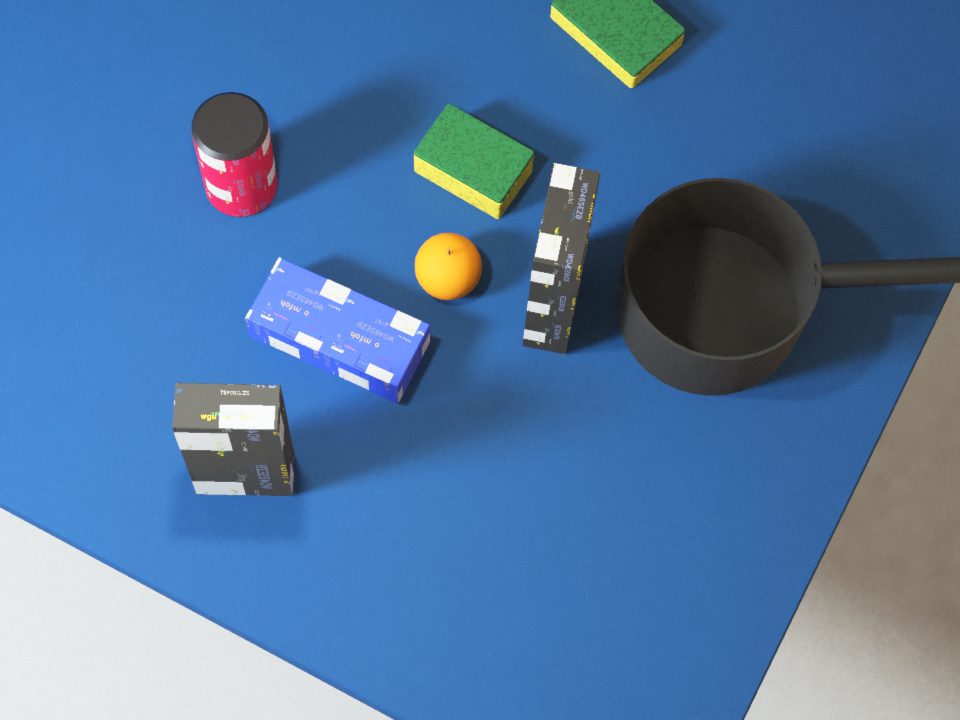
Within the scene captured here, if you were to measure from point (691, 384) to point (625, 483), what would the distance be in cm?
10.4

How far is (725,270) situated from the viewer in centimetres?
178.6

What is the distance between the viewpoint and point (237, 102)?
170.2 centimetres

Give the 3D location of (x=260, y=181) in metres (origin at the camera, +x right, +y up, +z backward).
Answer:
(-0.194, 0.158, -1.745)

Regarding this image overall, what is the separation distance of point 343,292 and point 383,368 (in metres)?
0.079

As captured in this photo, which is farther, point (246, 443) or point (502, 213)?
point (502, 213)

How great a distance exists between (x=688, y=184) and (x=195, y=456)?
0.485m

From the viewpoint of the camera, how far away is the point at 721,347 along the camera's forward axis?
69.25 inches

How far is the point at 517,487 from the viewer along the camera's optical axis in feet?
5.617

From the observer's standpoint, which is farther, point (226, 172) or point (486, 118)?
point (486, 118)

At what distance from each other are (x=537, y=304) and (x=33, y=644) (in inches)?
37.16

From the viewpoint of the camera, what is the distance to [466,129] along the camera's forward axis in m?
1.790

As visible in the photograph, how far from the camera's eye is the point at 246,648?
2317 mm

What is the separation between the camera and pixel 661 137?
1.837 metres

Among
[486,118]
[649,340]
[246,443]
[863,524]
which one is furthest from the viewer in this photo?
[863,524]

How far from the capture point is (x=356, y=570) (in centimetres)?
168.2

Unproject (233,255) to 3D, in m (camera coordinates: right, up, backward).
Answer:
(-0.223, 0.094, -1.783)
